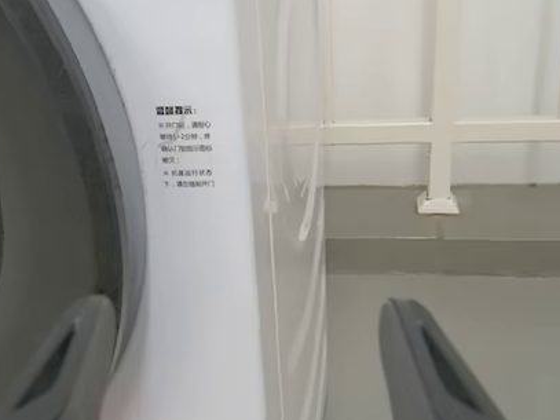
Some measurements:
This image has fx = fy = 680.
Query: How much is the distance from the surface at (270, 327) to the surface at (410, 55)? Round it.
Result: 1.0 m.
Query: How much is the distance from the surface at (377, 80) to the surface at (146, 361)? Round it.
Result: 1.1 m.
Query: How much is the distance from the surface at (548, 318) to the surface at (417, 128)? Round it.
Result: 0.4 m.
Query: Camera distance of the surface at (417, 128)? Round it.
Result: 1.3 m.
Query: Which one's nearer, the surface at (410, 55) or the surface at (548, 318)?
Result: The surface at (548, 318).
